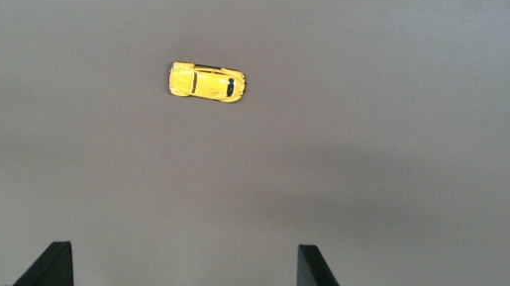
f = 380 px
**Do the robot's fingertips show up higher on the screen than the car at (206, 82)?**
No.

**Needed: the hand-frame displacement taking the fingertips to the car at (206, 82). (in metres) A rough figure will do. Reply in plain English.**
From the current fingertip position, the car at (206, 82) is reached by moving 0.00 m to the right, 0.06 m up and 0.37 m forward.

